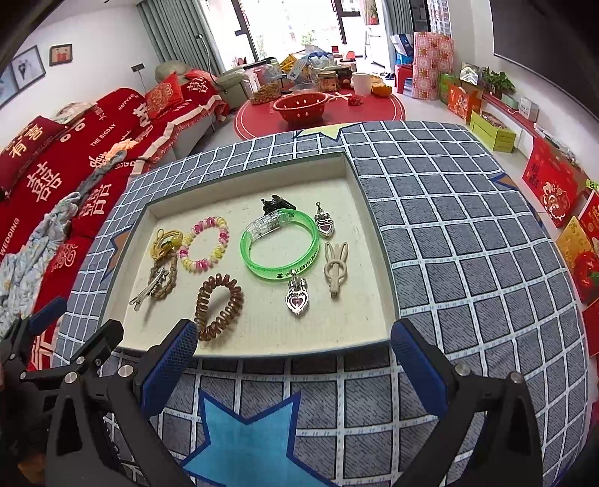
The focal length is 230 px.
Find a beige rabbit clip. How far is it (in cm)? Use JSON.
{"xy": [336, 269], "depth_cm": 19.3}
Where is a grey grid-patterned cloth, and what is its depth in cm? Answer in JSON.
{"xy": [483, 284], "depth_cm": 15.3}
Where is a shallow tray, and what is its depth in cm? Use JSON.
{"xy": [360, 317], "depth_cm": 16.9}
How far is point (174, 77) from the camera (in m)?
1.414
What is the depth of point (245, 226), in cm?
25.0
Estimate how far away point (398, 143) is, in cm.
29.4
